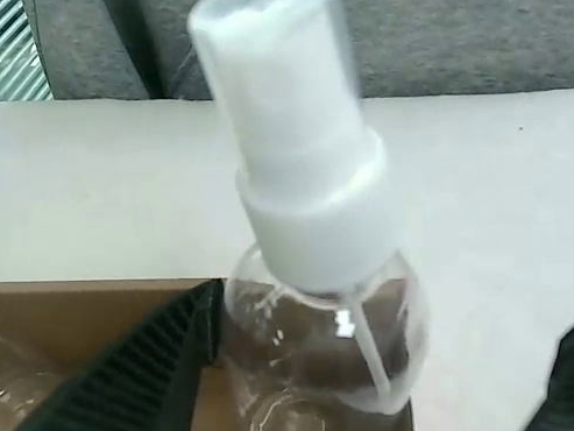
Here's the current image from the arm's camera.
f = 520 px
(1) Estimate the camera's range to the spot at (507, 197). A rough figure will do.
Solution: ~238mm
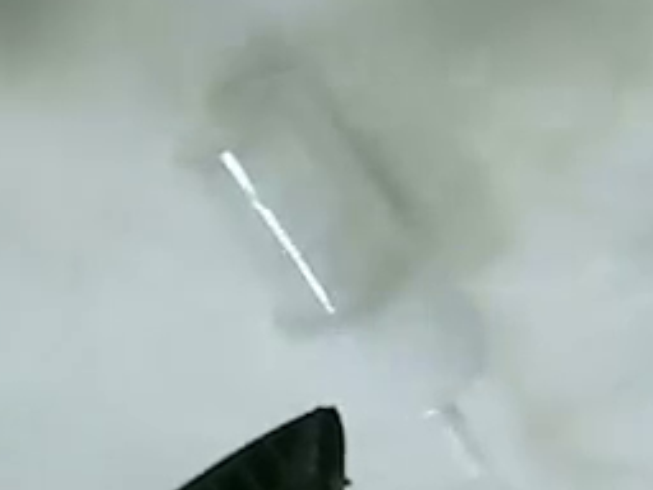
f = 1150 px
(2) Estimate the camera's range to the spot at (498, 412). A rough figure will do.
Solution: ~189mm
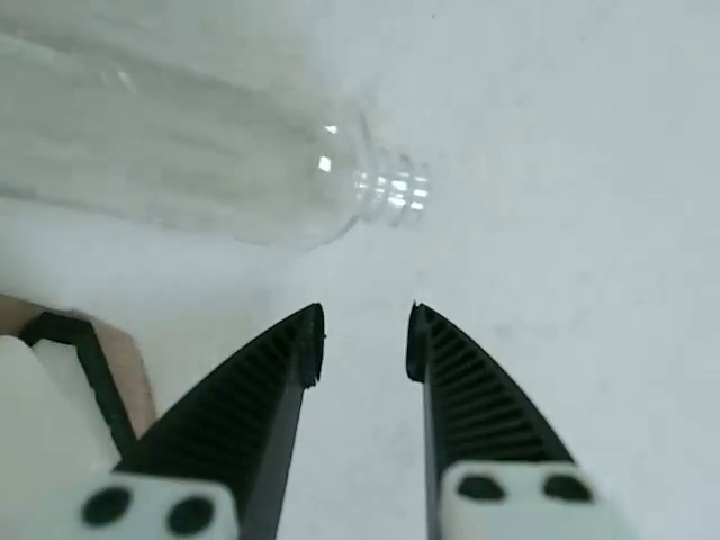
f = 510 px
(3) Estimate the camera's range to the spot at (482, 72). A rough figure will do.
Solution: ~170mm
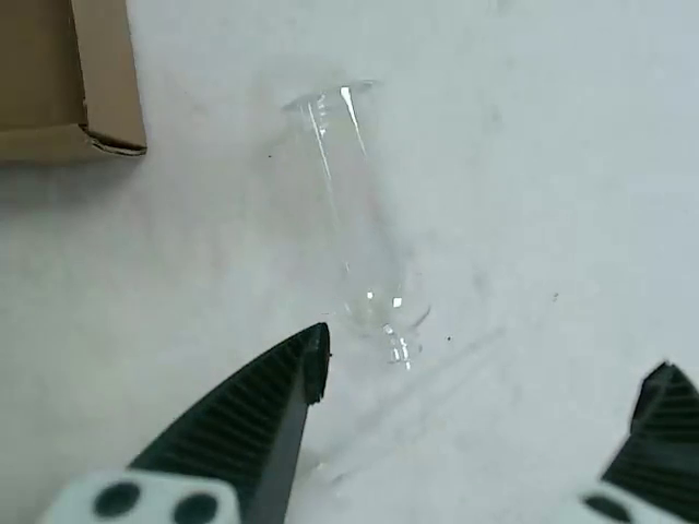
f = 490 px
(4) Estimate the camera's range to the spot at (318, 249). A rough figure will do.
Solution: ~219mm
